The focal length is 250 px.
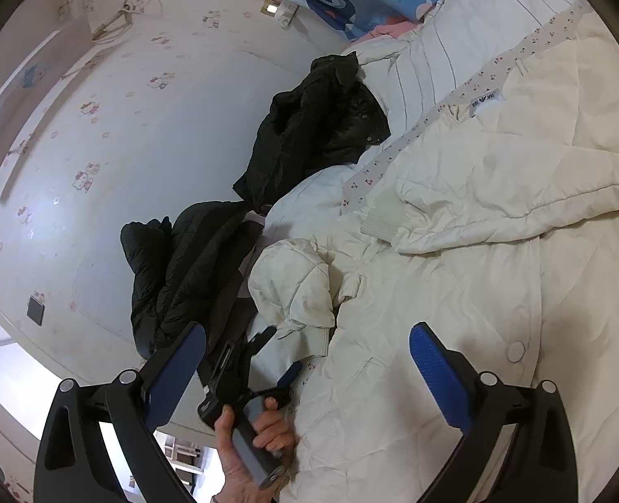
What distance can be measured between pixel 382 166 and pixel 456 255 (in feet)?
0.987

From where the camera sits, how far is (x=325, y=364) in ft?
1.125

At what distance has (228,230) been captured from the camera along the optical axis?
41.0 centimetres

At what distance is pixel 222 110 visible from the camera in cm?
87.1

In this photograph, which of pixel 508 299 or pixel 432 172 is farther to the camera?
pixel 432 172

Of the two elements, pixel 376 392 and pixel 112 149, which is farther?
pixel 112 149

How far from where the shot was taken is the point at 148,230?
0.417 m

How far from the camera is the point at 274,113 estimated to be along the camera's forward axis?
0.632 meters

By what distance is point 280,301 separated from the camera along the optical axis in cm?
36.5

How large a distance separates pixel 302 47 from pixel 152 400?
1212 mm

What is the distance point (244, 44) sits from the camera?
89.0 centimetres

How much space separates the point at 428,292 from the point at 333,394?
18.1 cm

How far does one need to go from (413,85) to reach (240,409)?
684 mm

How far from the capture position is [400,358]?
0.753ft

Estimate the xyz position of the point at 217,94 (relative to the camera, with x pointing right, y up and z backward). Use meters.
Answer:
(-0.390, 0.672, -0.869)

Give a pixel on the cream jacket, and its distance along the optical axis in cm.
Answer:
(449, 322), 19.5 cm

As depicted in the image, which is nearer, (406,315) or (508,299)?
(508,299)

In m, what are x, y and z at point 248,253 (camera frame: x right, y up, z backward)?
(-0.108, -0.003, -0.438)
